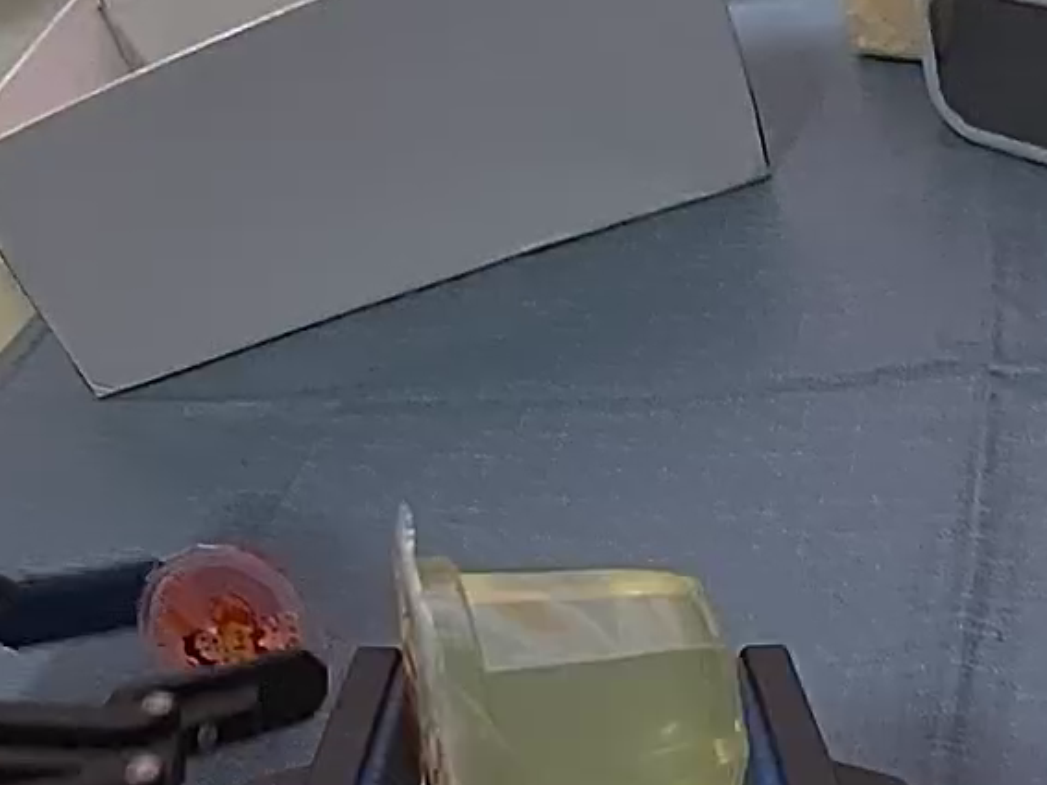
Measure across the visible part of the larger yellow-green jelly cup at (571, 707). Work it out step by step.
Physical size ≈ 3.3 cm
Opposite edges: (421, 734), (737, 678)
Apparent size = √((737 − 421)² + (734 − 678)²) = 321 px
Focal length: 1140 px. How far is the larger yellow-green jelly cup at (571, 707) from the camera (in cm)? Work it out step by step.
Depth = focal length × physical size ÷ apparent size = 1140 × 3.3 ÷ 321 = 11.7 cm
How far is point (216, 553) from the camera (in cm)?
28.8
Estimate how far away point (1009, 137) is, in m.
0.37
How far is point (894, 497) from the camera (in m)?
0.28
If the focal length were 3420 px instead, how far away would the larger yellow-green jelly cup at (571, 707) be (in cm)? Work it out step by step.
Depth = focal length × physical size ÷ apparent size = 3420 × 3.3 ÷ 321 = 35.2 cm
